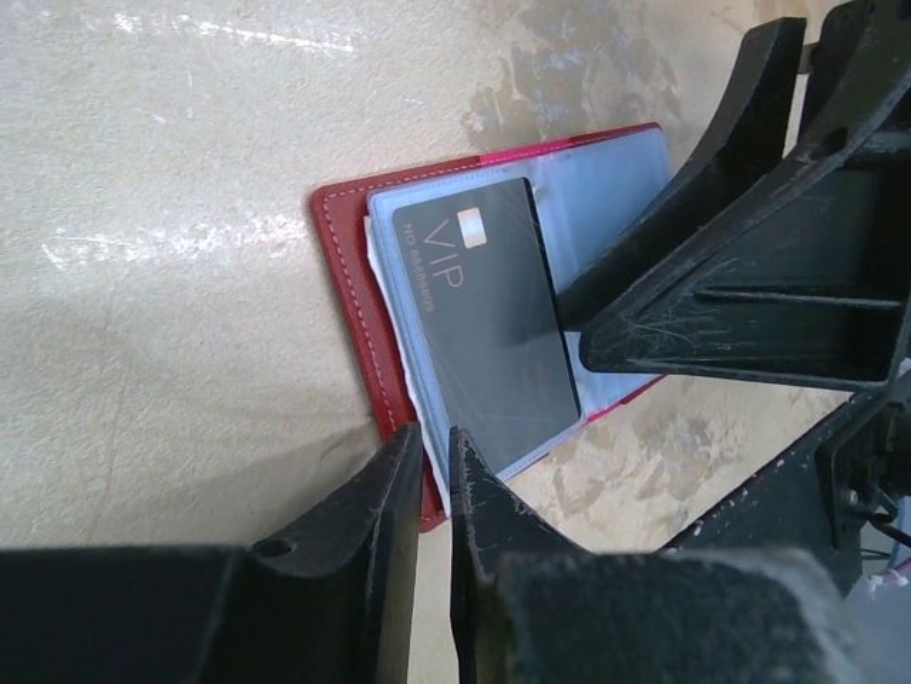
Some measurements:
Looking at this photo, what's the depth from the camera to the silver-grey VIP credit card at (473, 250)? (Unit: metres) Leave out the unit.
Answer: 0.172
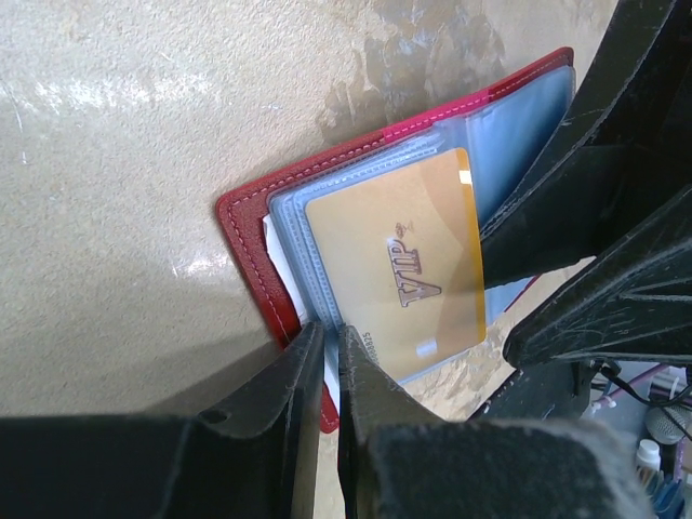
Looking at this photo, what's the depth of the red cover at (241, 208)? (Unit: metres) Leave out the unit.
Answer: 0.121
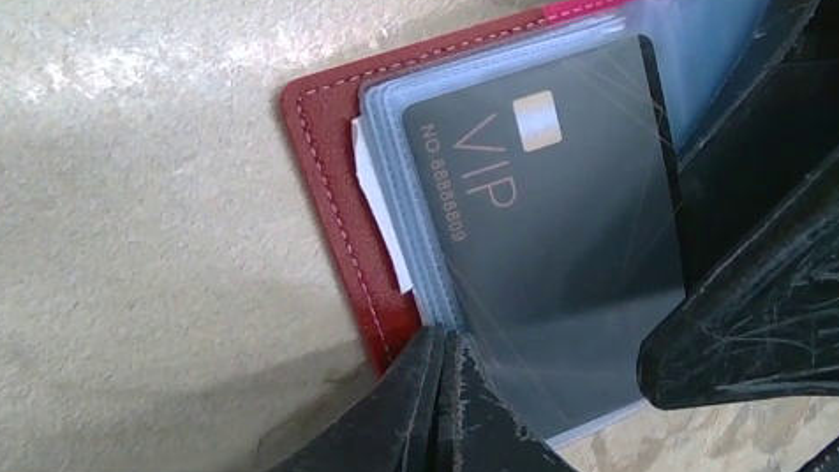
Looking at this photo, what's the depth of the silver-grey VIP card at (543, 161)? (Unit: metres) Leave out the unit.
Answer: 0.144
